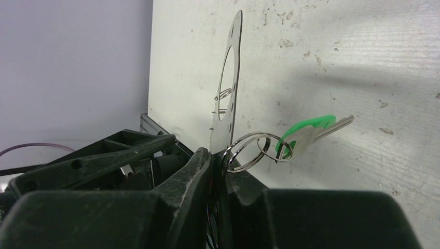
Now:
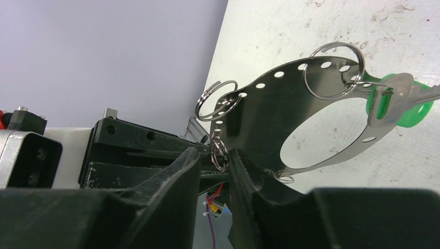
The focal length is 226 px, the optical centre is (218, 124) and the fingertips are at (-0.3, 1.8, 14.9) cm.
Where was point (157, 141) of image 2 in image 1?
[87, 165]
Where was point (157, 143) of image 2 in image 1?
[89, 167]
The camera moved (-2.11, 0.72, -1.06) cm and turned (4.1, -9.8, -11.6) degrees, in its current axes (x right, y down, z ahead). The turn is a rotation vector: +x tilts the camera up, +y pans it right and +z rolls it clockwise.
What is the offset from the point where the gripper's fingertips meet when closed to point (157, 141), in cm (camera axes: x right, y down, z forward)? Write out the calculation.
Same point in image 1: (87, 165)
Lens distortion: small
Without the rotation = (87, 165) rotated by (-4.1, 9.8, 11.6) degrees = (127, 156)
Disparity in x = 127 - 157 = -30 px
Pixels from centre = 127 - 218 = -91 px
Depth = (focal length * move right - pixels from centre * move ahead) / disparity = (226 * (-2.11) - (-91) * (-1.06)) / (-30) = (-476.86 - 96.46) / (-30) = -573.32 / (-30) = 19.1 cm
Right of the camera = (x - centre x) * depth / focal length = (157 - 218) * 19.1 / 226 = -5.2 cm
Down from the camera = (y - centre y) * depth / focal length = (141 - 124) * 19.1 / 226 = 1.4 cm
Offset = (right, down, depth) - fingertips = (-5.2, 1.4, 19.1) - (-0.3, 1.8, 14.9) = (-4.9, -0.4, 4.2) cm
Between the fingers? no
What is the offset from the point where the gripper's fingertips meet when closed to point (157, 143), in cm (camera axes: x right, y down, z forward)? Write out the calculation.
Same point in image 1: (89, 167)
Lens distortion: small
Without the rotation = (89, 167) rotated by (-4.1, 9.8, 11.6) degrees = (128, 158)
Disparity in x = 128 - 157 = -29 px
Pixels from centre = 128 - 218 = -90 px
Depth = (focal length * move right - pixels from centre * move ahead) / disparity = (226 * (-2.11) - (-90) * (-1.06)) / (-29) = (-476.86 - 95.4) / (-29) = -572.26 / (-29) = 19.7 cm
Right of the camera = (x - centre x) * depth / focal length = (157 - 218) * 19.7 / 226 = -5.3 cm
Down from the camera = (y - centre y) * depth / focal length = (143 - 124) * 19.7 / 226 = 1.7 cm
Offset = (right, down, depth) - fingertips = (-5.3, 1.7, 19.7) - (-0.3, 1.8, 14.9) = (-5.0, -0.1, 4.8) cm
Between the fingers? no
